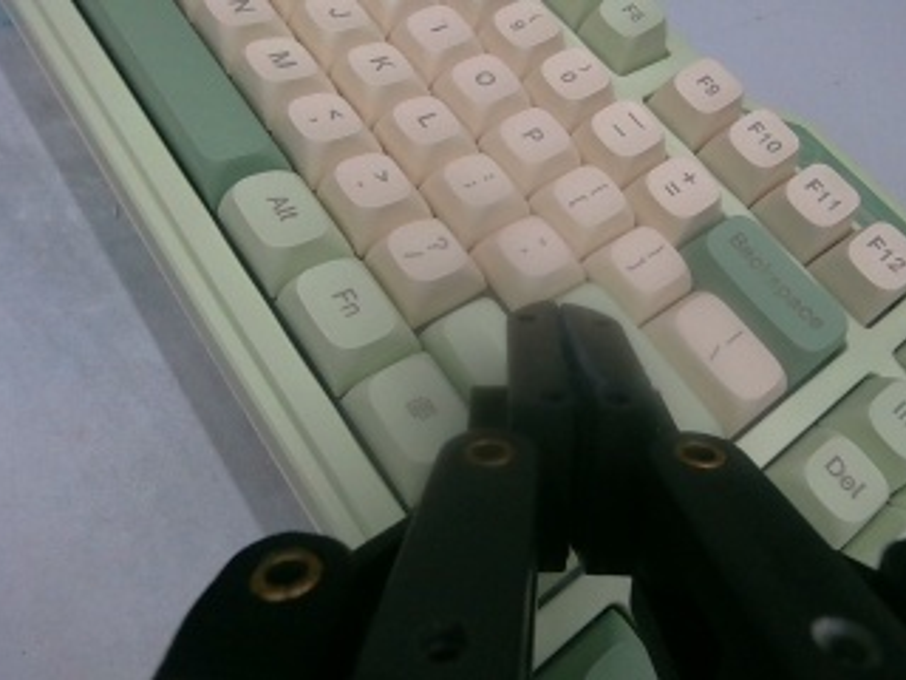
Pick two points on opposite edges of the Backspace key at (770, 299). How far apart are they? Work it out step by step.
True size ≈ 3.5 cm
Edge pixels: (706, 235), (828, 357)
Size in the image = √((828 - 706)² + (357 - 235)²) = 173 px
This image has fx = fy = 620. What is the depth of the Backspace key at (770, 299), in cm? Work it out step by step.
Depth = focal length × true size / size in the image = 620 × 3.5 / 173 = 12.5 cm
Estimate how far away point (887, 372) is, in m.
0.129
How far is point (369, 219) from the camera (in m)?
0.117
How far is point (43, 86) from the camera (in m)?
0.150
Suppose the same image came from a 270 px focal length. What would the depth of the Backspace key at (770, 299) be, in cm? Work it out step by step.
Depth = focal length × true size / size in the image = 270 × 3.5 / 173 = 5.5 cm
